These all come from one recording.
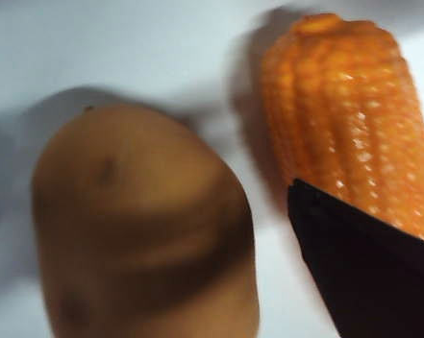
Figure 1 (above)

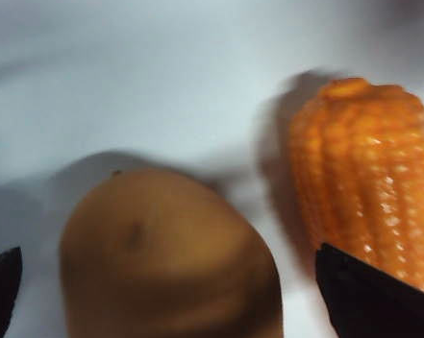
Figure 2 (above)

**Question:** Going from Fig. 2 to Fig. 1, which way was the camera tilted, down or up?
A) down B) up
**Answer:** A

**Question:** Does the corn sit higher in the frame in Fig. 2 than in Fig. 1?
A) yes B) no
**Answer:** B

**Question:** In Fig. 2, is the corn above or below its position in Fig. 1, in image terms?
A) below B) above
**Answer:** A

